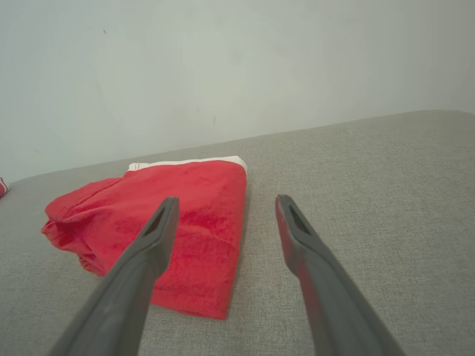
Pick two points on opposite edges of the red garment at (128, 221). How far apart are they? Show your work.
Real size ≈ 16.7 cm
Opposite edges: (45, 209), (239, 239)
Size in the image = √((239 - 45)² + (239 - 209)²) = 196 px
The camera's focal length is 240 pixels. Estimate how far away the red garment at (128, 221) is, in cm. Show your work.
Depth = focal length · real size / size in the image = 240 · 16.7 / 196 = 20.4 cm
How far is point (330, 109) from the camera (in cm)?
53.6
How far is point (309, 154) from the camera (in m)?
0.333
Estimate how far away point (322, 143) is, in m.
0.357
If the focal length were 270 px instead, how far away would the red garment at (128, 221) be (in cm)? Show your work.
Depth = focal length · real size / size in the image = 270 · 16.7 / 196 = 23.0 cm
